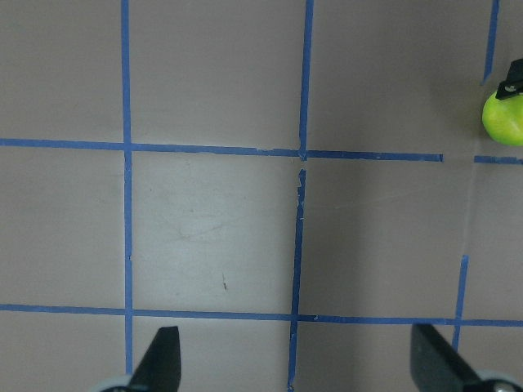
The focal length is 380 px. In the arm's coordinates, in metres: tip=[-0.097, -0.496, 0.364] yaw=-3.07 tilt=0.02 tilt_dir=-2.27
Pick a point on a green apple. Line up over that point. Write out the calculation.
Green apple: at (502, 113)
Going straight down, the gripper lands at: (270, 212)
Error right in the image ≈ 0.282 m
Error up in the image ≈ 0.122 m
Image right, in the arm's axes = (cos(yaw), sin(yaw)) = (cos(-3.07), sin(-3.07)) = (-0.997, -0.072)
Image up, in the arm's axes = (-sin(yaw), cos(yaw)) = (0.072, -0.997)
Move = error right × image right + error up × image up = 0.282 × (-0.997, -0.072) + 0.122 × (0.072, -0.997) = (-0.272, -0.142) m
New position = tip + move = (-0.097, -0.496) + (-0.272, -0.142) = (-0.369, -0.638) m
Distance to move = √((-0.272)² + (-0.142)²) = 0.307 m
Lined up before the move (within 0.02 m)? 0.307 ≥ 0.02, so no
